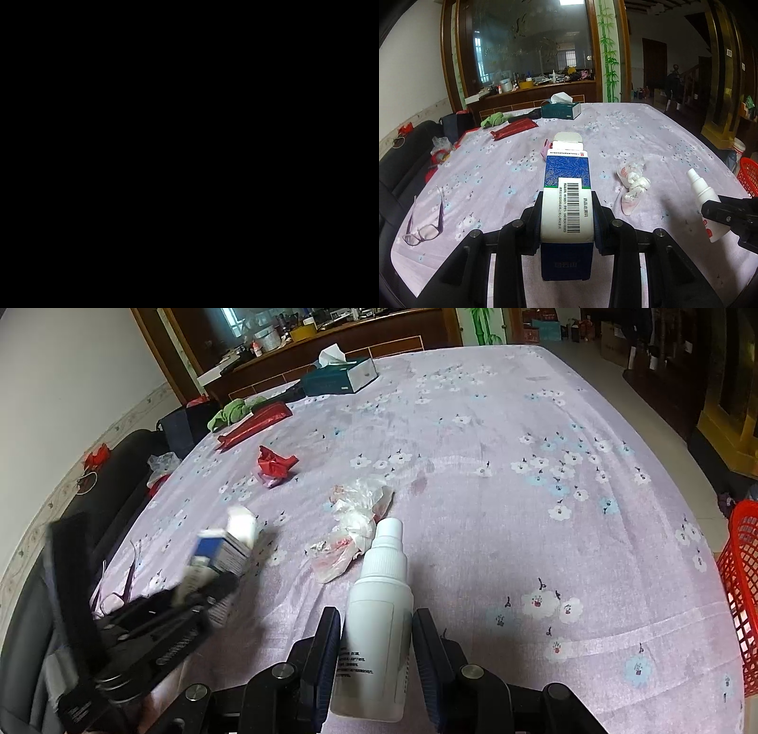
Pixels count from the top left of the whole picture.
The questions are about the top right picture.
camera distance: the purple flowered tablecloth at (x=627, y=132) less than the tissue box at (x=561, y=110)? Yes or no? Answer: Yes
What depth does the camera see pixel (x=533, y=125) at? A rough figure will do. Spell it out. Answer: Fifty-two centimetres
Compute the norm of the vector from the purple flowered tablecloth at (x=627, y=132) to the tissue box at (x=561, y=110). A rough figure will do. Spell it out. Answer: Twenty-six centimetres
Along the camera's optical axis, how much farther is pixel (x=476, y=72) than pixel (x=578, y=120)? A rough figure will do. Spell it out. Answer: Fifty-six centimetres
